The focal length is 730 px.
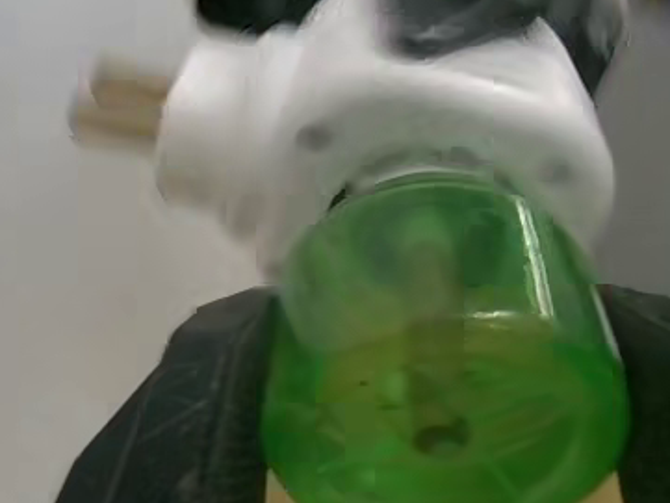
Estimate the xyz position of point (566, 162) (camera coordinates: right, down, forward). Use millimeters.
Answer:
(35, -14, 111)

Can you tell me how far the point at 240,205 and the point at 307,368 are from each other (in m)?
0.047

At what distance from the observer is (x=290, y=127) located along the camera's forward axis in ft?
0.347

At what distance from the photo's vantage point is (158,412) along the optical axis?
7.1 cm

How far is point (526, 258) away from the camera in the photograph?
8.4cm

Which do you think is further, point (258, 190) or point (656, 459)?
point (258, 190)

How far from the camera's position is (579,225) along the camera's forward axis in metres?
0.118

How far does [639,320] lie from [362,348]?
0.105 ft

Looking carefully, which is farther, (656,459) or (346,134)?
(346,134)

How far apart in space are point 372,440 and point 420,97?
0.046 m

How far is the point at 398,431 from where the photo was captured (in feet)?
0.271

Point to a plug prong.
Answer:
(121, 101)

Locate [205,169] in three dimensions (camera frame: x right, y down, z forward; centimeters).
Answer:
(-2.1, -1.3, 12.3)

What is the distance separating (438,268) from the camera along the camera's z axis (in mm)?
83

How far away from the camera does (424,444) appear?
84 millimetres

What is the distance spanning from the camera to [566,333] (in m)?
0.076
